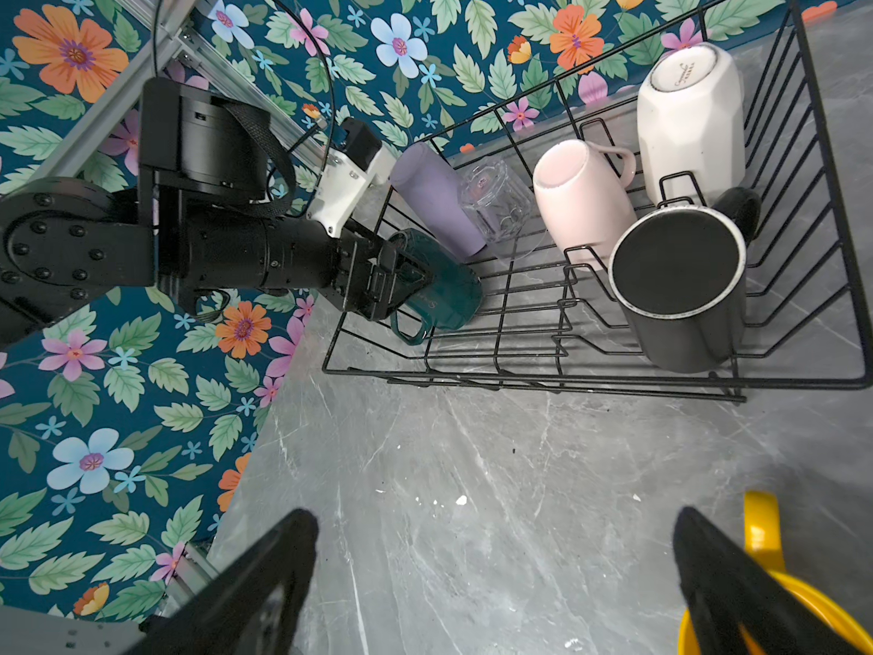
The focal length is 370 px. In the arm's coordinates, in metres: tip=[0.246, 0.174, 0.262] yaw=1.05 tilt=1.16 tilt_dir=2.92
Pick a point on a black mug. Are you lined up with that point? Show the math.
Black mug: at (678, 257)
Where the gripper would land, going straight down: (680, 560)
Offset right in the image: about 0.064 m
Offset up in the image: about 0.150 m
Image right, in the arm's axes = (cos(yaw), sin(yaw)) = (cos(1.05), sin(1.05)) = (0.498, 0.867)
Image up, in the arm's axes = (-sin(yaw), cos(yaw)) = (-0.867, 0.498)
Move = offset right * image right + offset up * image up = 0.064 * (0.498, 0.867) + 0.150 * (-0.867, 0.498) = (-0.098, 0.130) m
New position = tip + move = (0.246, 0.174) + (-0.098, 0.130) = (0.148, 0.304) m
Length of the move = sqrt((-0.098)^2 + 0.130^2) = 0.163 m
Lined up (within 0.02 m)? 0.163 >= 0.02, so no
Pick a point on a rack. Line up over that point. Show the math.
Rack: at (569, 337)
Where the gripper would land, going straight down: (680, 560)
Offset right in the image: about -0.052 m
Offset up in the image: about 0.187 m
Image right, in the arm's axes = (cos(yaw), sin(yaw)) = (cos(1.05), sin(1.05)) = (0.498, 0.867)
Image up, in the arm's axes = (-sin(yaw), cos(yaw)) = (-0.867, 0.498)
Move = offset right * image right + offset up * image up = -0.052 * (0.498, 0.867) + 0.187 * (-0.867, 0.498) = (-0.188, 0.048) m
New position = tip + move = (0.246, 0.174) + (-0.188, 0.048) = (0.058, 0.222) m
Length of the move = sqrt((-0.188)^2 + 0.048^2) = 0.194 m
Lined up already (within 0.02 m)? 0.194 >= 0.02, so no
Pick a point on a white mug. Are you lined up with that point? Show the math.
White mug: at (689, 96)
Where the gripper would land, going straight down: (680, 560)
Offset right in the image: about 0.106 m
Offset up in the image: about 0.261 m
Image right, in the arm's axes = (cos(yaw), sin(yaw)) = (cos(1.05), sin(1.05)) = (0.498, 0.867)
Image up, in the arm's axes = (-sin(yaw), cos(yaw)) = (-0.867, 0.498)
Move = offset right * image right + offset up * image up = 0.106 * (0.498, 0.867) + 0.261 * (-0.867, 0.498) = (-0.173, 0.222) m
New position = tip + move = (0.246, 0.174) + (-0.173, 0.222) = (0.073, 0.396) m
Length of the move = sqrt((-0.173)^2 + 0.222^2) = 0.281 m
Lined up (within 0.02 m)? 0.281 >= 0.02, so no
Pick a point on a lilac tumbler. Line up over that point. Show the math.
Lilac tumbler: at (423, 178)
Where the gripper would land, going straight down: (680, 560)
Offset right in the image: about -0.147 m
Offset up in the image: about 0.348 m
Image right, in the arm's axes = (cos(yaw), sin(yaw)) = (cos(1.05), sin(1.05)) = (0.498, 0.867)
Image up, in the arm's axes = (-sin(yaw), cos(yaw)) = (-0.867, 0.498)
Move = offset right * image right + offset up * image up = -0.147 * (0.498, 0.867) + 0.348 * (-0.867, 0.498) = (-0.375, 0.046) m
New position = tip + move = (0.246, 0.174) + (-0.375, 0.046) = (-0.129, 0.220) m
Length of the move = sqrt((-0.375)^2 + 0.046^2) = 0.378 m
Lined up already (within 0.02 m)? 0.378 >= 0.02, so no
